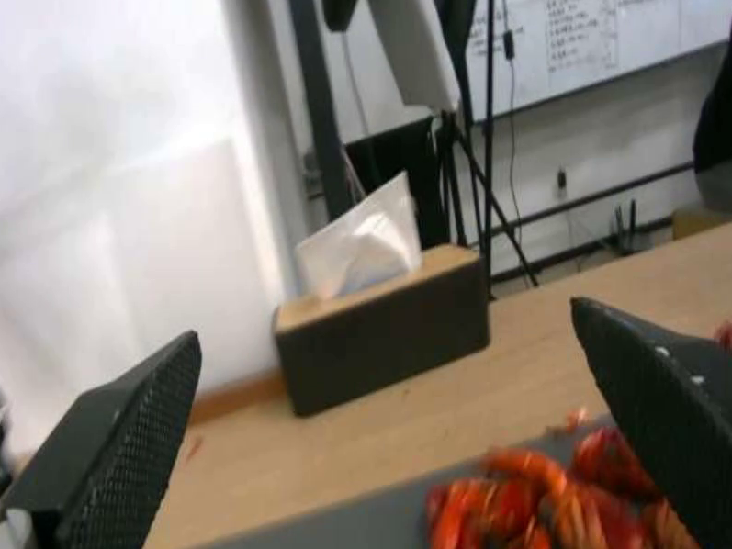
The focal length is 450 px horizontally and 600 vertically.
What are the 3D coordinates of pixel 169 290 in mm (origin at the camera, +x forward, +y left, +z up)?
(496, 223, -14)

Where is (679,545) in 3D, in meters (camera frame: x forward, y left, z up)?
(0.225, -0.155, -0.101)

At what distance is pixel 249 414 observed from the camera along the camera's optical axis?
0.51 meters

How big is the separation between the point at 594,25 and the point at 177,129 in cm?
239.4

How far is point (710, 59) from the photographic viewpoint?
100.90 inches

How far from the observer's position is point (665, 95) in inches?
101.78

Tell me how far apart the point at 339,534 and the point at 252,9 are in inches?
21.85

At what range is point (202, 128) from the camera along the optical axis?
51.9 centimetres

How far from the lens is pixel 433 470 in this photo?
0.36 m

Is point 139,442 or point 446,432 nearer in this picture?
point 139,442

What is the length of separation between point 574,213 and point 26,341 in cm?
270.8

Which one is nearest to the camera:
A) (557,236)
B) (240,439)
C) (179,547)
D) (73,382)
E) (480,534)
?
(480,534)

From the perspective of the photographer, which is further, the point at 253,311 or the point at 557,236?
the point at 557,236

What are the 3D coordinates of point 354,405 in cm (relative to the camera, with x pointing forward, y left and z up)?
(47.0, 1.2, -10.4)

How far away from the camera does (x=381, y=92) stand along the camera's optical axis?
2.45m

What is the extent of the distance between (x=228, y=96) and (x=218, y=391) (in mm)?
261

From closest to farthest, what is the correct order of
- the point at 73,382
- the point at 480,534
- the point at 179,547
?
the point at 480,534
the point at 179,547
the point at 73,382

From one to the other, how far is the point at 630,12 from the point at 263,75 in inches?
92.75

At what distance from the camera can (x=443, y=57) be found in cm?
100.2

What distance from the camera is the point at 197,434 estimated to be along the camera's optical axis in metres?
0.51

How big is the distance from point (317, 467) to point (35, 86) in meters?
0.46

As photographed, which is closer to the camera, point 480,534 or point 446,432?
point 480,534

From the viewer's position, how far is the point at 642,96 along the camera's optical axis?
257.4 centimetres
